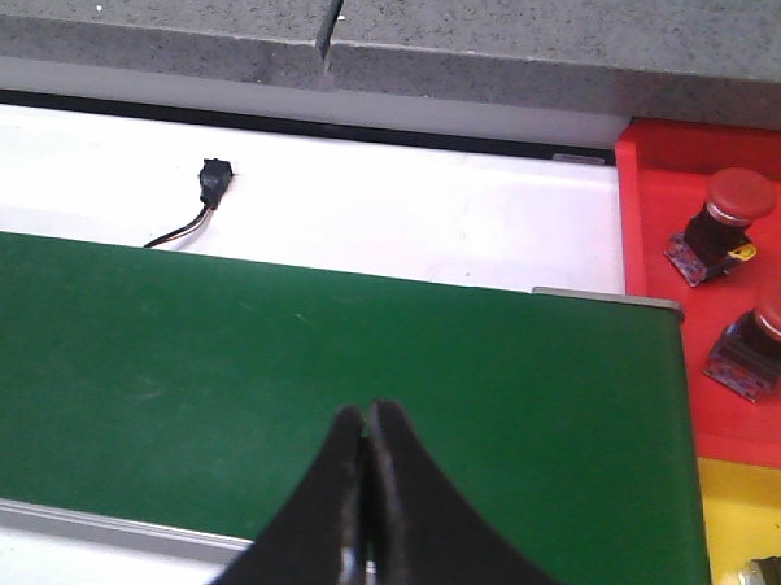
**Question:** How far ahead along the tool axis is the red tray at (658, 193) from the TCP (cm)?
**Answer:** 36.7 cm.

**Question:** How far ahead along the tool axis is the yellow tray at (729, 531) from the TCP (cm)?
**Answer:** 17.5 cm.

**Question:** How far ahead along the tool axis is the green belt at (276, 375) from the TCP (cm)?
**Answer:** 18.9 cm.

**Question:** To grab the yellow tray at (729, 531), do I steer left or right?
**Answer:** Right.

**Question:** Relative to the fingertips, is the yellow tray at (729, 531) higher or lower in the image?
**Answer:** Lower.

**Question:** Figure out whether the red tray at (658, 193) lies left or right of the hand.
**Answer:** Right.

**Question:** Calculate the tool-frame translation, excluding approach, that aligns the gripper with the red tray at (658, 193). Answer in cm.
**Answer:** 21.1 cm right and 3.5 cm down.

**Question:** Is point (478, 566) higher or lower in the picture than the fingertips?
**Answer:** Lower.

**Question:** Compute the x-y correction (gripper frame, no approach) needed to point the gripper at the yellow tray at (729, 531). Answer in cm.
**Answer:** 18.9 cm right and 17.1 cm down.

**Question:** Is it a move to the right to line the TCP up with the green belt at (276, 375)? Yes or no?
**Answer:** No.

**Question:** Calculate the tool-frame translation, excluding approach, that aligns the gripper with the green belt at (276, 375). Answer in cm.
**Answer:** 4.8 cm left and 8.8 cm down.

